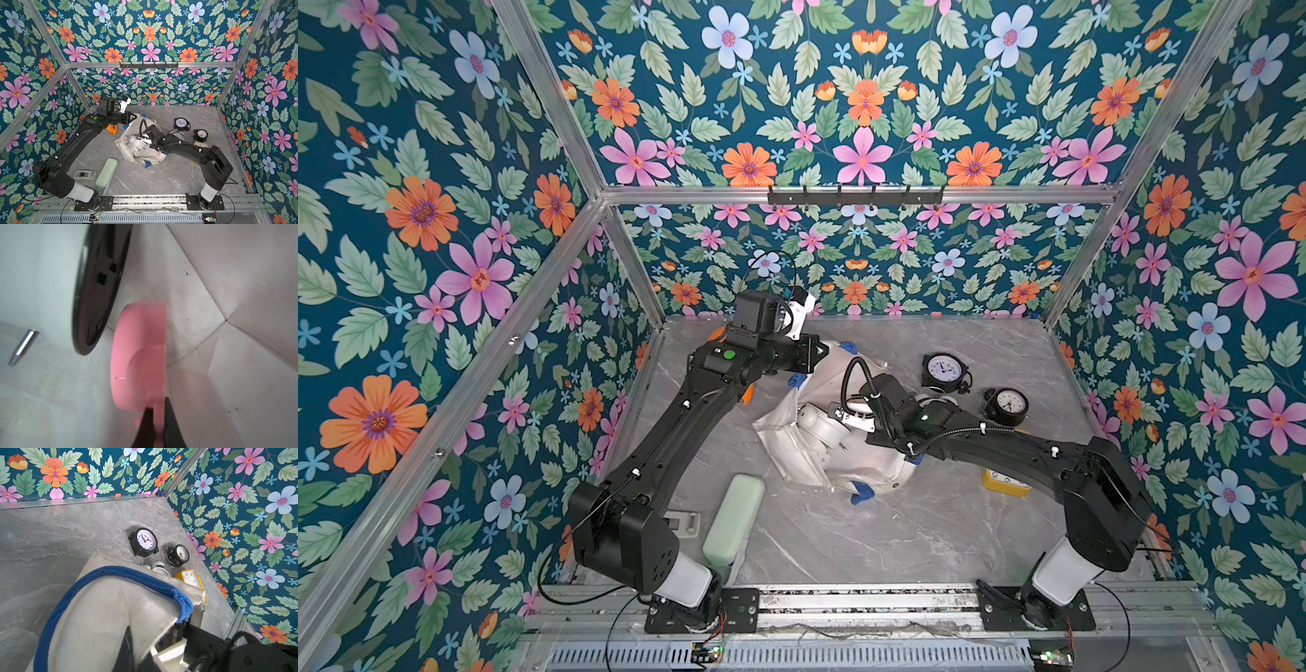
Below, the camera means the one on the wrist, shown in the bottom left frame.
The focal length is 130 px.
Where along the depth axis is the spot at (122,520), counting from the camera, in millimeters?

507

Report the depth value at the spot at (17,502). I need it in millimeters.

322

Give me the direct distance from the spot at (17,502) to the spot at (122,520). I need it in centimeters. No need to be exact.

32

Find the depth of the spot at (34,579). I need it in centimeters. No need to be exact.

28

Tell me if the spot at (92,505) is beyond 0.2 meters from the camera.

yes

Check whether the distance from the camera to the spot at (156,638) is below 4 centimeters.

no

